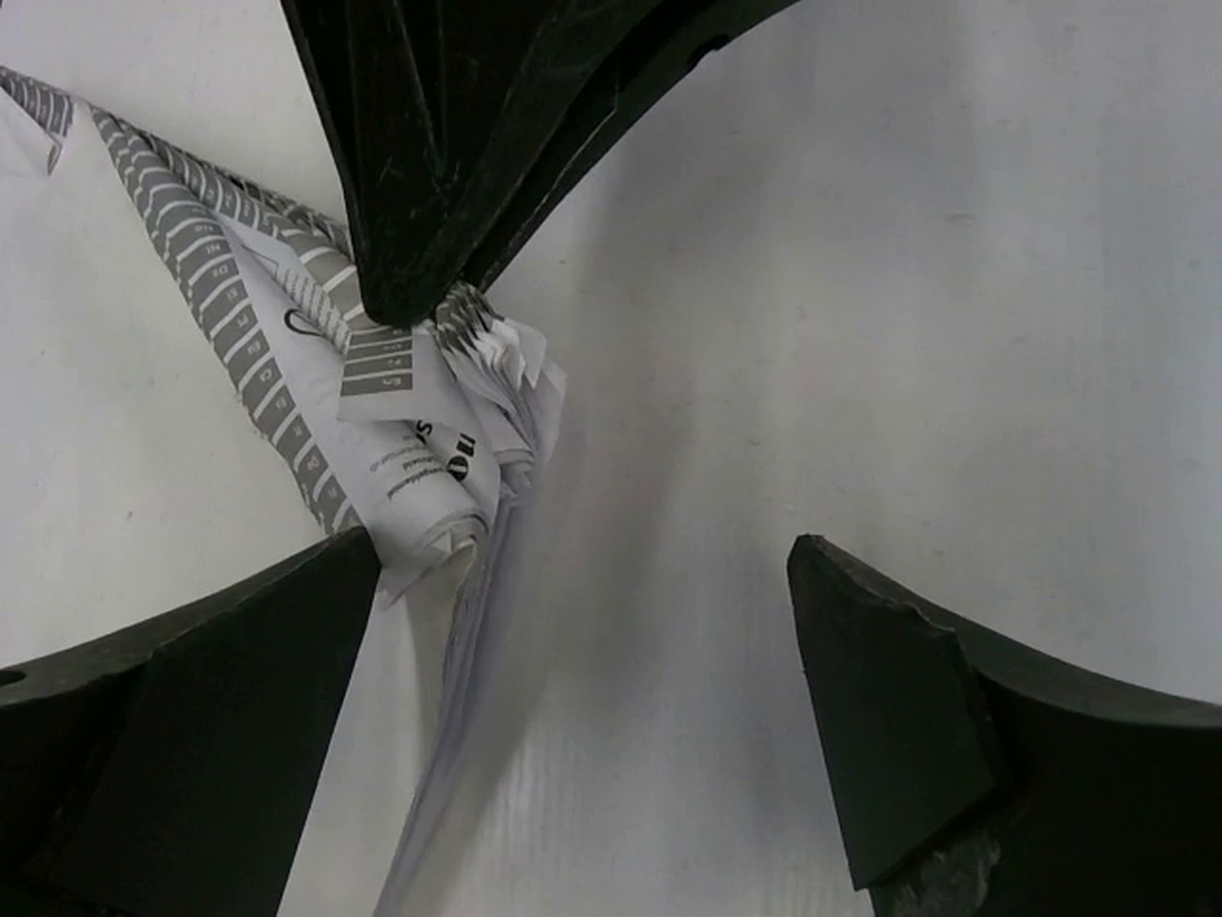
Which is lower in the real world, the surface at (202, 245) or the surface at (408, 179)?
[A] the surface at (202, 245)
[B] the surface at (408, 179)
[A] the surface at (202, 245)
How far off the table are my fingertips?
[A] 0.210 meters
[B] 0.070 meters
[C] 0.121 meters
[B] 0.070 meters
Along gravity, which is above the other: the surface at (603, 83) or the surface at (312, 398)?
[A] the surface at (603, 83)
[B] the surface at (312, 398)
[A] the surface at (603, 83)
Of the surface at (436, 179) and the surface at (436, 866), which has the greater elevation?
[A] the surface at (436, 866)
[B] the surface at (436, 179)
[B] the surface at (436, 179)
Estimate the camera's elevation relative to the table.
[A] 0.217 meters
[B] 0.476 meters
[A] 0.217 meters
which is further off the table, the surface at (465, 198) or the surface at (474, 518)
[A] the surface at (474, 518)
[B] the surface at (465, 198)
[B] the surface at (465, 198)
